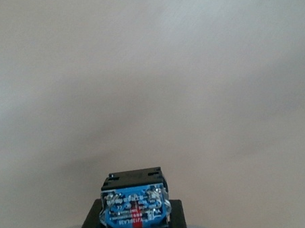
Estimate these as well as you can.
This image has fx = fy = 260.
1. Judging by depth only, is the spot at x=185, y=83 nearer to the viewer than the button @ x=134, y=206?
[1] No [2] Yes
1
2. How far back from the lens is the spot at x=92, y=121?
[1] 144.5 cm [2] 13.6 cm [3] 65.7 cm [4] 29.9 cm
4
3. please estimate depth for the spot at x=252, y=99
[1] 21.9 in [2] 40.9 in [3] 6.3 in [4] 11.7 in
4
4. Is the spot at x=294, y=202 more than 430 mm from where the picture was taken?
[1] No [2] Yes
1
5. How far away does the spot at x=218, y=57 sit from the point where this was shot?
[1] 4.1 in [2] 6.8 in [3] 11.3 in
3
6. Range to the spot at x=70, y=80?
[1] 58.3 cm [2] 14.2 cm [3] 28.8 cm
3
